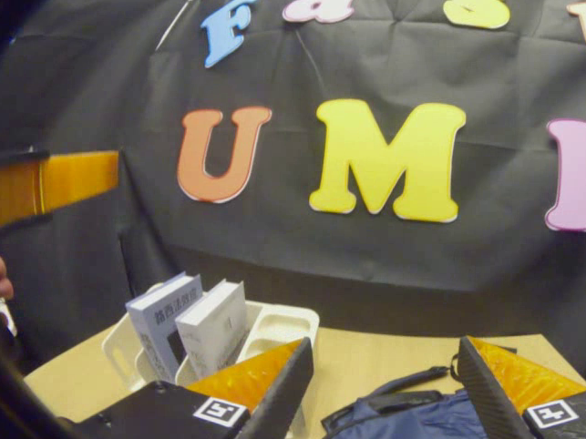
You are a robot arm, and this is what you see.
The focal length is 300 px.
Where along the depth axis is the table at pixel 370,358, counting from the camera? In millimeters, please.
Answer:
634
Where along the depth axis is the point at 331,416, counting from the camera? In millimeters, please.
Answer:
427
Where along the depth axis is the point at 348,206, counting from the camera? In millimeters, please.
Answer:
709
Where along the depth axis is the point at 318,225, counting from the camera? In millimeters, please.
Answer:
745
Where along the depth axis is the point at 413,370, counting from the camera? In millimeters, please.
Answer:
565
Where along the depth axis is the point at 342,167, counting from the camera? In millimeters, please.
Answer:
706
